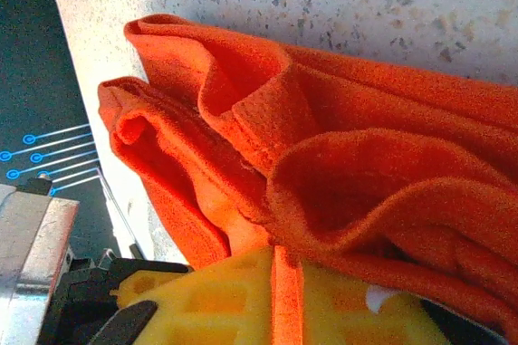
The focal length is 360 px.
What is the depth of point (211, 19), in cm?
13.1
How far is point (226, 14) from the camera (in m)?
0.121
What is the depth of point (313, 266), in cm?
7.6
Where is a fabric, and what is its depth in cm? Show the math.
Pixel: (297, 128)
Opposite edges: (324, 264), (366, 61)
Size in the image = sqrt((366 - 324)^2 + (264 - 61)^2) = 207 px
Physical size: about 4.1 cm
Distance from the camera = focal length * physical size / size in the image = 360 * 4.1 / 207 = 7.1 cm
